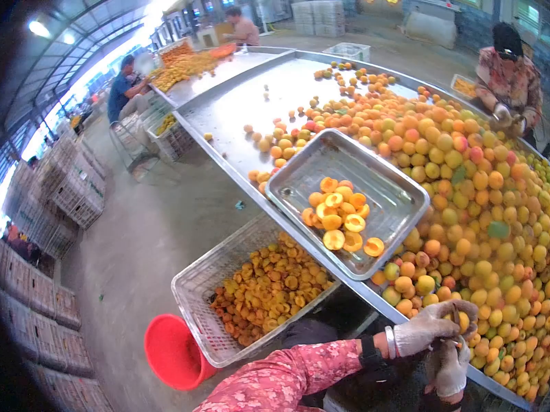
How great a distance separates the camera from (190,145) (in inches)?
58.89

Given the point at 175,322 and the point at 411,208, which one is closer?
the point at 411,208

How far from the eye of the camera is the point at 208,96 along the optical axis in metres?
1.21

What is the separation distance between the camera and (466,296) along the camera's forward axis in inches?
11.72

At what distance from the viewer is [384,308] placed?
0.34m

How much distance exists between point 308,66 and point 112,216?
1.85 m

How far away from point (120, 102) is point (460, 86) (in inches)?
132.71

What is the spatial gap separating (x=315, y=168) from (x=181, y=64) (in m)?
2.52

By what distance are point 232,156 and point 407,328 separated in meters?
0.75

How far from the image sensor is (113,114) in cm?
159.0

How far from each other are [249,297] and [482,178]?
85.2 centimetres

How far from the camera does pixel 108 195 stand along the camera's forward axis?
1465 millimetres

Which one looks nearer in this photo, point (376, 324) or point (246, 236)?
point (376, 324)

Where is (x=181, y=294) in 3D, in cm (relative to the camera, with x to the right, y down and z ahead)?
(-34.8, 32.0, 66.8)

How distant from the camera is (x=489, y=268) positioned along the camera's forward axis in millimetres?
258

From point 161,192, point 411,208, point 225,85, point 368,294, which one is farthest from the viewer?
point 161,192

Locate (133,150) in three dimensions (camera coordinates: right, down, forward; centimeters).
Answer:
(-146.7, -53.9, 175.4)

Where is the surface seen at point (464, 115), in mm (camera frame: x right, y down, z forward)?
(501, -247, 354)

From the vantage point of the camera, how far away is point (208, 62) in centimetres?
181.0

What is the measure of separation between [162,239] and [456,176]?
1.40 m

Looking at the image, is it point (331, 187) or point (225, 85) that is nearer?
point (331, 187)

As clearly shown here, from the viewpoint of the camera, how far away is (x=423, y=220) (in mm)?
394

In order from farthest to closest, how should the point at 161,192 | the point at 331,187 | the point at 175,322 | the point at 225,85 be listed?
the point at 161,192 → the point at 225,85 → the point at 175,322 → the point at 331,187
